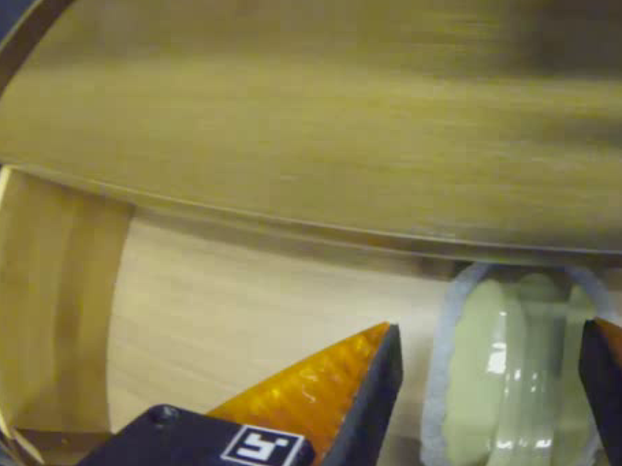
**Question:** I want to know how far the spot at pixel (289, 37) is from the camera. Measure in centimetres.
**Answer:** 11.5

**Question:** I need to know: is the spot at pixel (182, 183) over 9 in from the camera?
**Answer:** no

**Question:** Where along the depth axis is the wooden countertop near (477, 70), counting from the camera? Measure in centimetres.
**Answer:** 8.8

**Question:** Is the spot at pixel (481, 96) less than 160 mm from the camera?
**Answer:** yes

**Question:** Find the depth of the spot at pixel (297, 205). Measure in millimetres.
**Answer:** 94

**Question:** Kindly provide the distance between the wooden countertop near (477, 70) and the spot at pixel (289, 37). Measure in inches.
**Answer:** 2.2

